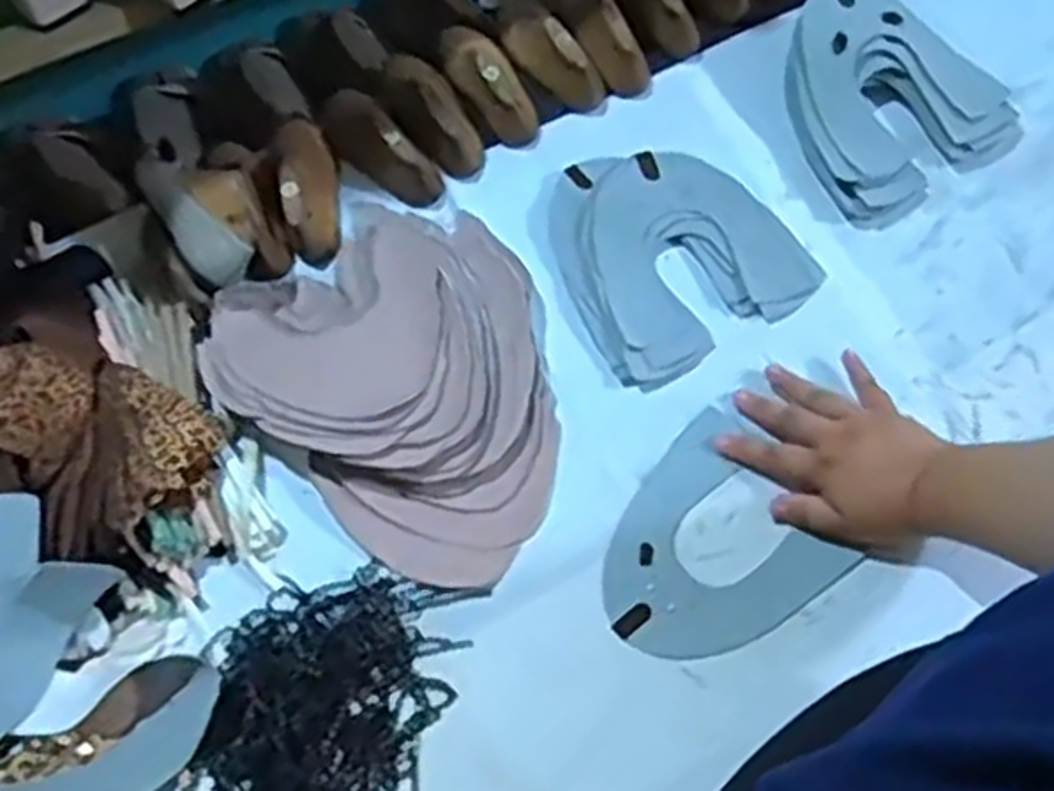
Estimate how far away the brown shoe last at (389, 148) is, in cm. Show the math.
Endpoints: (328, 98), (429, 206)
Real size ≈ 12.2 cm
Size in pixels = sqrt((429 - 328)^2 + (206 - 98)^2) = 148 px
Focal length ≈ 1060 px
Distance from the camera = focal length * real size / size in pixels = 1060 * 12.2 / 148 = 87.4 cm
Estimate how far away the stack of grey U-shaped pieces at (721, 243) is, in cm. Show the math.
Endpoints: (592, 269), (822, 269)
Real size ≈ 18.2 cm
Size in pixels = 822 - 592 = 230 px
Distance from the camera = focal length * real size / size in pixels = 1060 * 18.2 / 230 = 83.9 cm
